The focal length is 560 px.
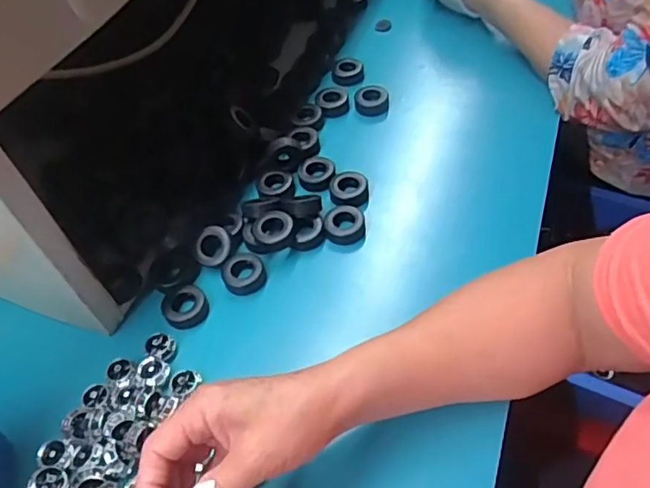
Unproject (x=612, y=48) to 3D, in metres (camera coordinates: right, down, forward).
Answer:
(0.288, -0.196, 0.572)

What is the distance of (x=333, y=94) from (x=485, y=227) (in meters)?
0.242

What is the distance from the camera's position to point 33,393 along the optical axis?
45.7 centimetres

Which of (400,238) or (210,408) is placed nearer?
(210,408)

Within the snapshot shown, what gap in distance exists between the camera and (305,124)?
2.053ft

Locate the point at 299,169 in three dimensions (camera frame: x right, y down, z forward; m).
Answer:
(-0.026, -0.076, 0.579)

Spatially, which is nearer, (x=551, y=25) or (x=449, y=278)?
(x=449, y=278)

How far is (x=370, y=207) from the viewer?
0.550 metres

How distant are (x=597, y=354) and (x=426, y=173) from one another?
10.35 inches

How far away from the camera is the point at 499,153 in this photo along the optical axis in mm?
607

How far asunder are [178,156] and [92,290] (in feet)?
0.636

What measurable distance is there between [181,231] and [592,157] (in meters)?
0.596

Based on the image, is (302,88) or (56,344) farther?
(302,88)

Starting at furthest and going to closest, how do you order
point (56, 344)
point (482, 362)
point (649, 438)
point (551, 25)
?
point (551, 25), point (56, 344), point (482, 362), point (649, 438)

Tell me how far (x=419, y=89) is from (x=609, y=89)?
206mm

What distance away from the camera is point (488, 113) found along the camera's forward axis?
647 mm

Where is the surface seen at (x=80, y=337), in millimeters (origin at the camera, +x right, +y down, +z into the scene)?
(-212, 81, 487)

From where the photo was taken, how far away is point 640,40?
548mm

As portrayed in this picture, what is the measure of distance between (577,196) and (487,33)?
0.261m

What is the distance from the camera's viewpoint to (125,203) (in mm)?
525

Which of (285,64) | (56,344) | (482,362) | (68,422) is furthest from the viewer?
(285,64)

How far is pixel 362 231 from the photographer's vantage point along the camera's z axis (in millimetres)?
518

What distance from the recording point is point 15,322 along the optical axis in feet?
1.650
